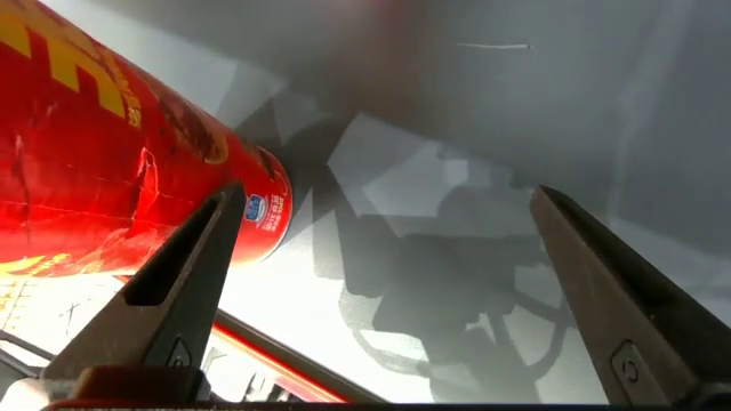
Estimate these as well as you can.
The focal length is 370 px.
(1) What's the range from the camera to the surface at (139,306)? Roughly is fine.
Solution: 74 mm
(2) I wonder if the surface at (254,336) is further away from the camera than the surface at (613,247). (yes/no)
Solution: Yes
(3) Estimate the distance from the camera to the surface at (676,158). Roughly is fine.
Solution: 179 mm
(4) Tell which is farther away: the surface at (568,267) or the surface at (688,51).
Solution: The surface at (688,51)
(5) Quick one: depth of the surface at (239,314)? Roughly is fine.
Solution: 195 mm
